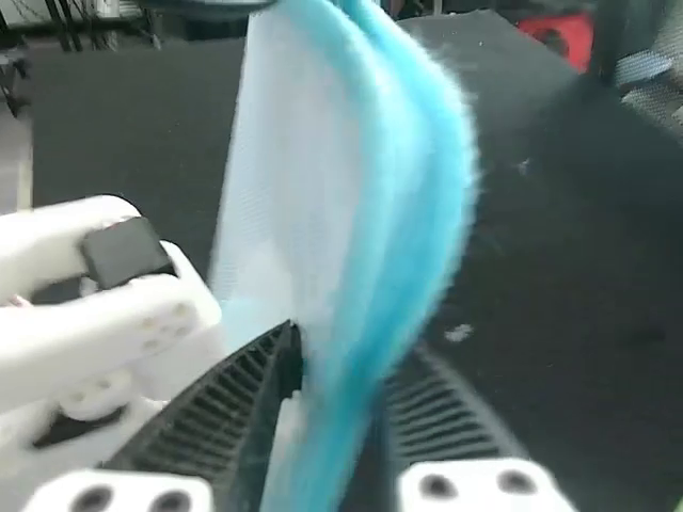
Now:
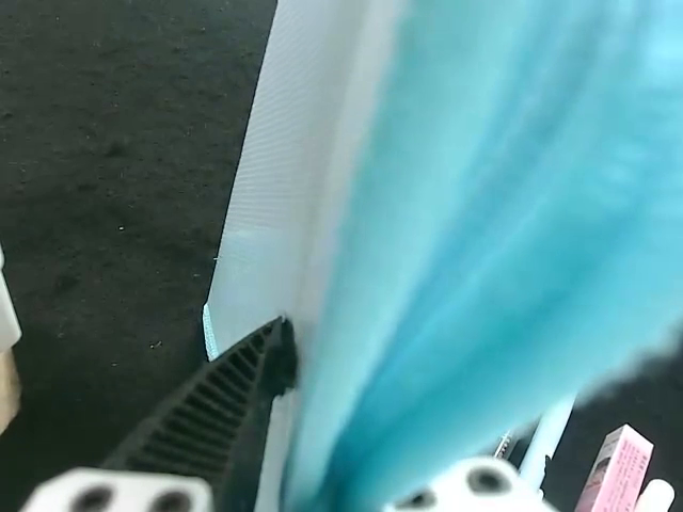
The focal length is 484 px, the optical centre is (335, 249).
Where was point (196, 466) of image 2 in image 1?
on the gripper
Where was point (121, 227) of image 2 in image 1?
hidden
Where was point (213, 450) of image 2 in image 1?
on the gripper
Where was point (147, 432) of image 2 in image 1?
on the gripper
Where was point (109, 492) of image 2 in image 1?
on the gripper
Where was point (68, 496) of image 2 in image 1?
on the gripper
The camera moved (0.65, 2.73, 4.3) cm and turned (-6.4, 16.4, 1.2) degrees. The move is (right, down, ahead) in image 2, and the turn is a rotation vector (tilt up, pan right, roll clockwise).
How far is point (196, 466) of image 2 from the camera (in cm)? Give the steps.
In image 1: it moves with the camera, so can't triangulate
Depth ≈ 8.1 cm
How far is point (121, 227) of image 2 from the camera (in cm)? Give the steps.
In image 1: hidden, so can't triangulate
Depth ≈ 24.1 cm
